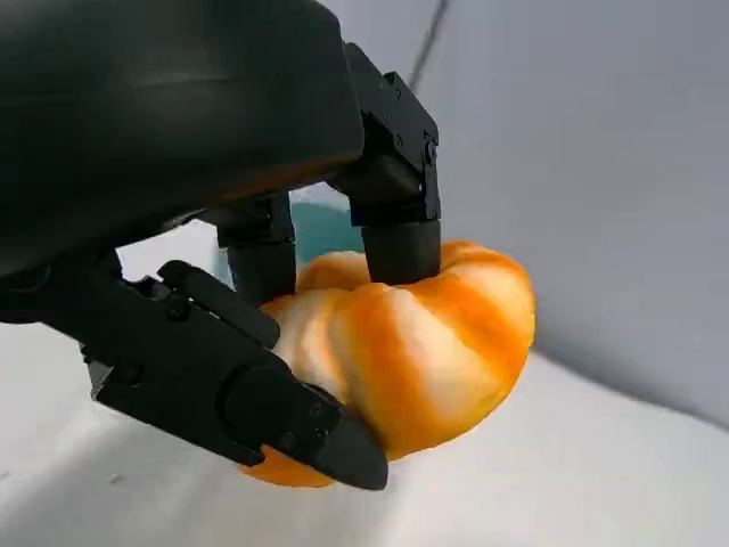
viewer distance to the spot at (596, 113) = 34 centimetres
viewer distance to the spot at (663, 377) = 40 centimetres
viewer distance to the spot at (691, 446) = 37 centimetres
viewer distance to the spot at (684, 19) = 29 centimetres
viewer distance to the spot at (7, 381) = 22 centimetres
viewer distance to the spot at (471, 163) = 40 centimetres
